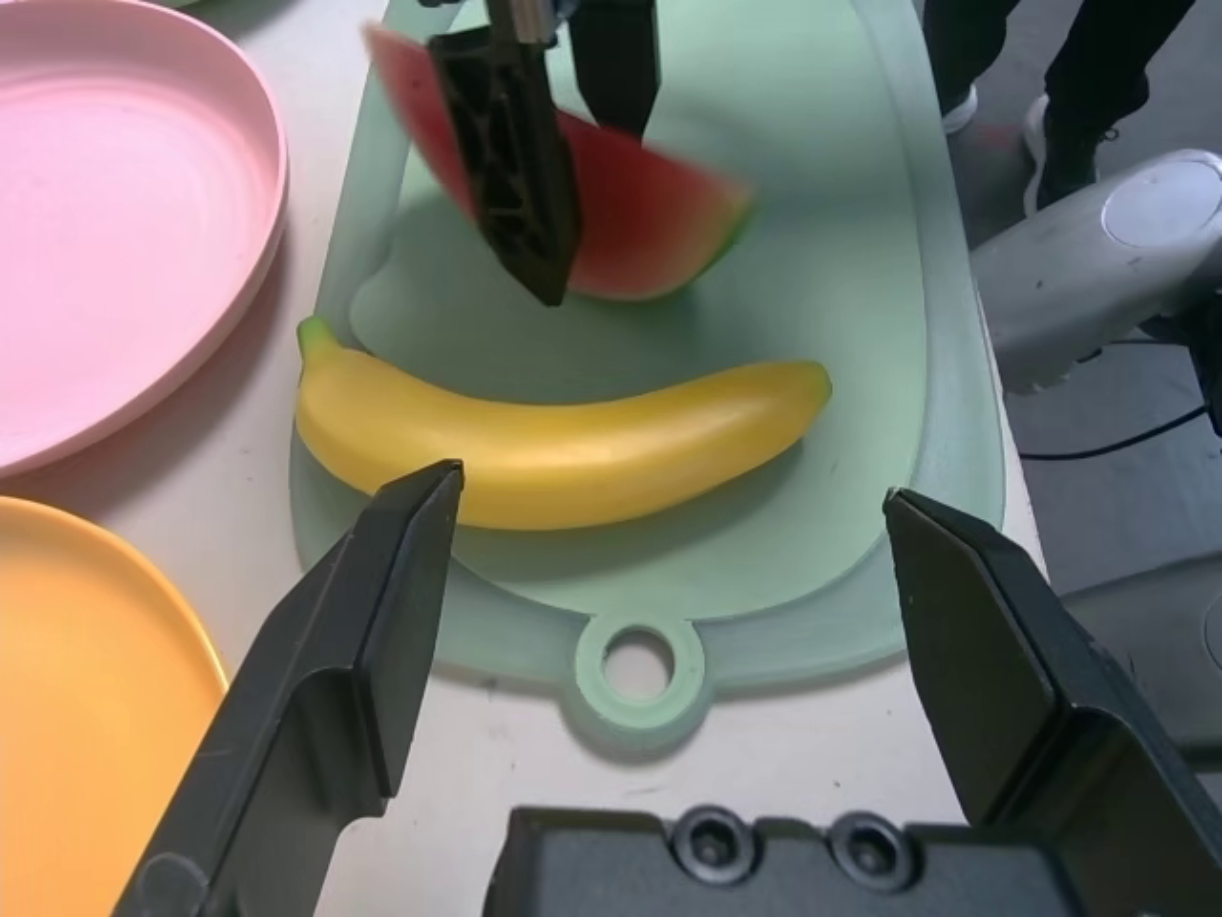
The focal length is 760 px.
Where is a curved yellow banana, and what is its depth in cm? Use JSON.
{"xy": [548, 467], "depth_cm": 18.5}
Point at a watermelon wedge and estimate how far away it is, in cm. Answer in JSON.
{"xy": [659, 218], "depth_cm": 19.5}
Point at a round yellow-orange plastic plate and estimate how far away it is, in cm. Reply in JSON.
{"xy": [111, 679], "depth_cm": 19.1}
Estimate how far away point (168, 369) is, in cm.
20.5
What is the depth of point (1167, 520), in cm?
97.3
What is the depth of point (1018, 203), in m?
1.133
